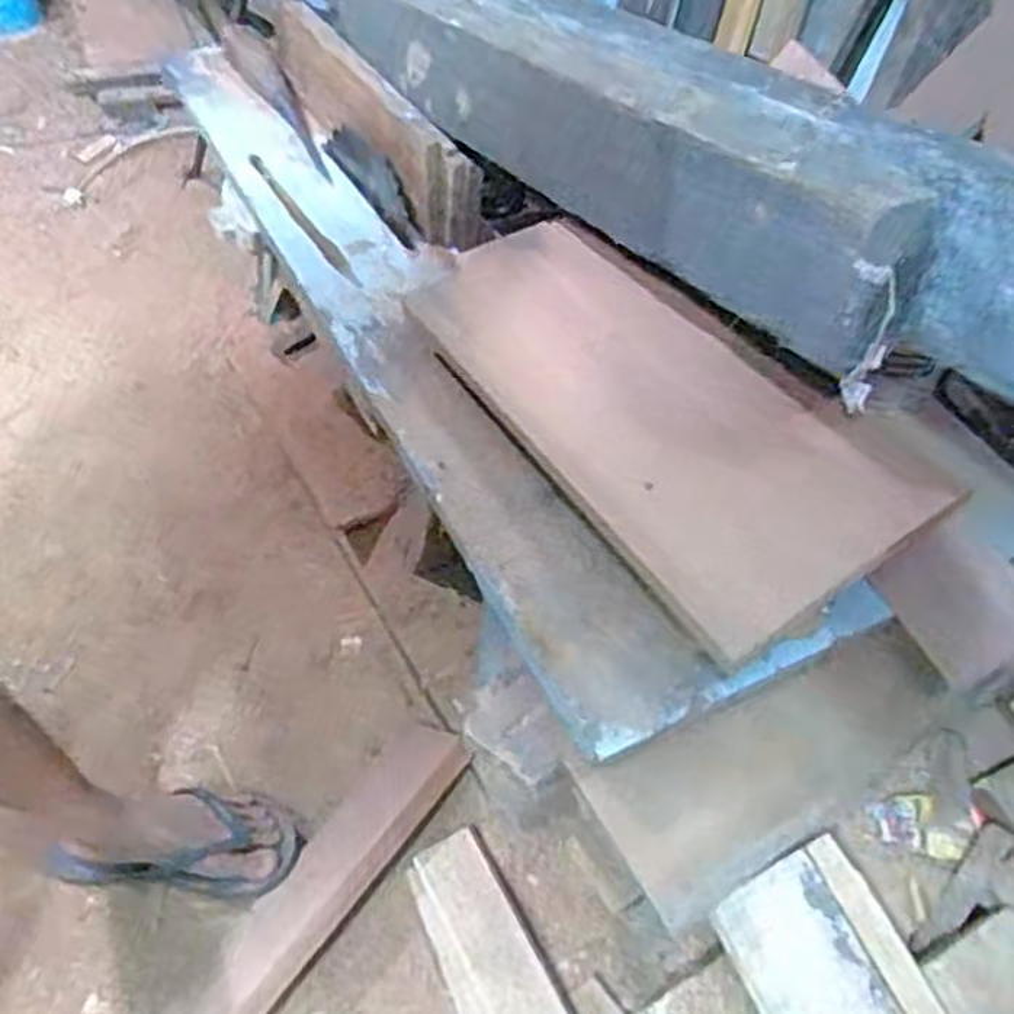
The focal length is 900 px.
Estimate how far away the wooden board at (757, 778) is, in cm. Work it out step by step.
Edges: (616, 849), (942, 686)
Actual size ≈ 26.9 cm
Apparent size = √((942 - 616)² + (849 - 686)²) = 364 px
Depth = focal length × actual size / apparent size = 900 × 26.9 / 364 = 66.5 cm
